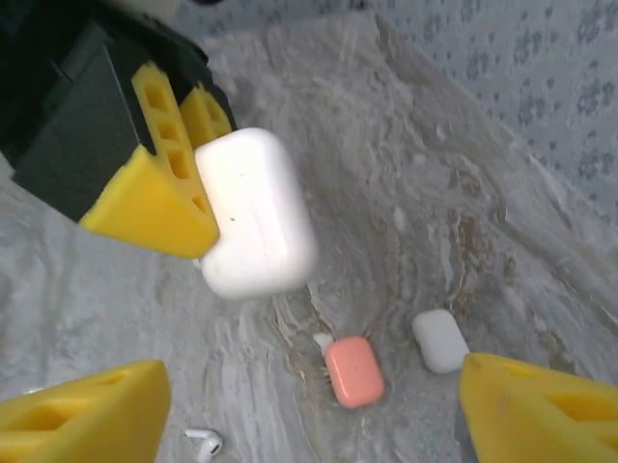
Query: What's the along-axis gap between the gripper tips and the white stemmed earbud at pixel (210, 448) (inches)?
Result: 4.8 in
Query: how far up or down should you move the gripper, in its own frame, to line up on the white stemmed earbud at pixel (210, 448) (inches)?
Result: down by 8.3 in
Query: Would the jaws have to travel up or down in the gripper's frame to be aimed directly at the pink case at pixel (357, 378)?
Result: down
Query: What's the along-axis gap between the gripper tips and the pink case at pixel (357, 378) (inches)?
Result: 6.7 in
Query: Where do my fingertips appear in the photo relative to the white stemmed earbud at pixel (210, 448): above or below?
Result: above
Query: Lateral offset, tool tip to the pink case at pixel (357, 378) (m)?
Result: right by 0.039 m
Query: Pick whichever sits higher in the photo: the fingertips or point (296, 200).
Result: point (296, 200)
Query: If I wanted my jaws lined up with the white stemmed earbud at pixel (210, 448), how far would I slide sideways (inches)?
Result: left by 3.2 in
